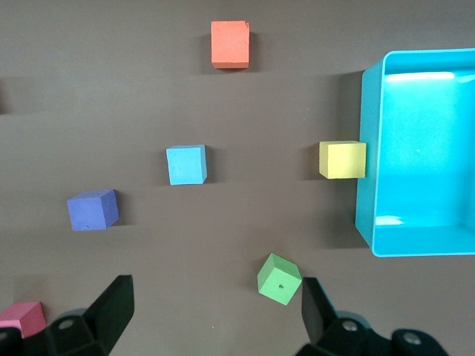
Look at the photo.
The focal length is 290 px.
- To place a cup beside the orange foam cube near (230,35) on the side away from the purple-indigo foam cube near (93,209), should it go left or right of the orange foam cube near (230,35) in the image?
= right
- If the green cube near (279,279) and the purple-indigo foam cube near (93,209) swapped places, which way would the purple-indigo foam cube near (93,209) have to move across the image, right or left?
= right
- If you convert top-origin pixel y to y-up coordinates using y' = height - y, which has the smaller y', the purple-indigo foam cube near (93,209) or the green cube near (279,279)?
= the green cube
